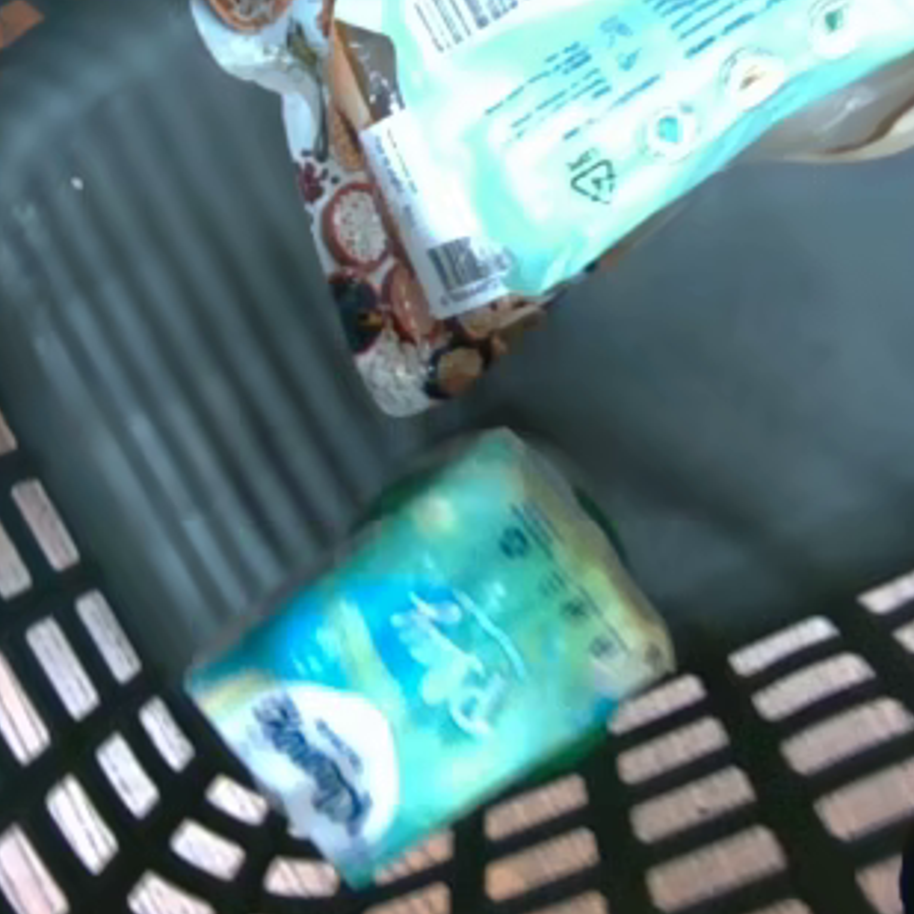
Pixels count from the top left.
depth to the teal packet at (445, 664): 16.3 centimetres
true length of the teal packet at (445, 664): 7.6 centimetres
the teal packet at (445, 664) est. width: 5.0 centimetres
